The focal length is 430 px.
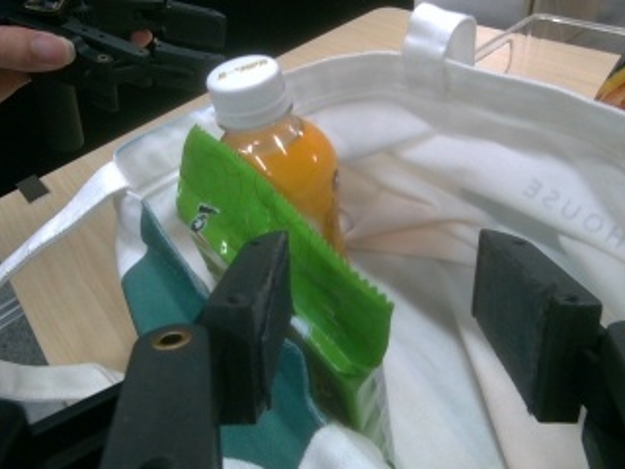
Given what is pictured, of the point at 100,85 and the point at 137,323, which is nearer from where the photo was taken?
the point at 137,323

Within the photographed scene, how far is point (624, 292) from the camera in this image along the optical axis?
179 mm

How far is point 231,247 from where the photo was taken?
0.148 meters

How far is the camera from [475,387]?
0.744 ft

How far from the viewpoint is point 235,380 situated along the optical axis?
73 millimetres

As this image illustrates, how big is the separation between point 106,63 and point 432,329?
0.793 feet

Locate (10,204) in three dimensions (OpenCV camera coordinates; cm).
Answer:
(-29.9, -3.0, 44.5)

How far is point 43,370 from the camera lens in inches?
10.26

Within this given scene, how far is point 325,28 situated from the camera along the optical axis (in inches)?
58.51

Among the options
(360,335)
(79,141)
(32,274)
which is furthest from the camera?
(32,274)

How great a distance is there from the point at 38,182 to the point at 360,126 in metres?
0.373

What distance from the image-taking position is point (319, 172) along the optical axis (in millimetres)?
183

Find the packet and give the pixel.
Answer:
[264,225]

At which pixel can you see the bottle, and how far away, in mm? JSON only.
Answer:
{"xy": [284, 147], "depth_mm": 174}

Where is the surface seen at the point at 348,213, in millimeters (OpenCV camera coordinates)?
(26, -14, 299)

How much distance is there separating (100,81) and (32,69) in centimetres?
3.2

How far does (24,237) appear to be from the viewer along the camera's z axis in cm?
40.3

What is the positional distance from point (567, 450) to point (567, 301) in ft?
0.599
